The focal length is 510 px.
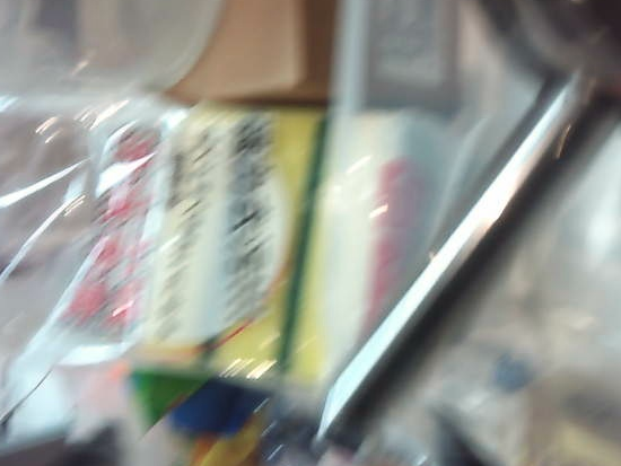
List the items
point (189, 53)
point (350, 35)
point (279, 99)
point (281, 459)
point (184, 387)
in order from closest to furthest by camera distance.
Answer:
point (350, 35), point (279, 99), point (189, 53), point (184, 387), point (281, 459)

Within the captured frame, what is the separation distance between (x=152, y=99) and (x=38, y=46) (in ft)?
0.18

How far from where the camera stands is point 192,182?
19.4 cm

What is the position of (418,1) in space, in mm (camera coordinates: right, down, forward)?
(39, -85, 186)

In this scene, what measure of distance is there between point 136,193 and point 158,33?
63 millimetres

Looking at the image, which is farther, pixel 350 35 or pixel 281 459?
pixel 281 459

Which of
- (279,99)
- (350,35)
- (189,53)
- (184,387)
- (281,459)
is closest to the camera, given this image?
(350,35)

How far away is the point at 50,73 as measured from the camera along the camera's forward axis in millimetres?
192

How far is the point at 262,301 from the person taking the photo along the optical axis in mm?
179

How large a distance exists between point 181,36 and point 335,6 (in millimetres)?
69

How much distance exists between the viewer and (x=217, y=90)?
0.673ft

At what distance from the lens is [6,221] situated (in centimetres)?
23.6

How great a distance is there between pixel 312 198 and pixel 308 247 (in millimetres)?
17

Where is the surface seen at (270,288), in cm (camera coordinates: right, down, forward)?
(-1.4, 1.9, 17.8)

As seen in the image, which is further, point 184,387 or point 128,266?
point 184,387

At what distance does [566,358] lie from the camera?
7.37 inches

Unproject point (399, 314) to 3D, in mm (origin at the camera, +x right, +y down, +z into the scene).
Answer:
(28, 26, 160)

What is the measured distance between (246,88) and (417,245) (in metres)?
0.09

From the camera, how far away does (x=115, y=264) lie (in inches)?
8.13

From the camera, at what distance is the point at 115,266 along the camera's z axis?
20.6 cm

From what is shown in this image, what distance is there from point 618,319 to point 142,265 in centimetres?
17.2

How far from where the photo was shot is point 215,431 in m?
0.31

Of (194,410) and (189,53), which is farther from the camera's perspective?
(194,410)
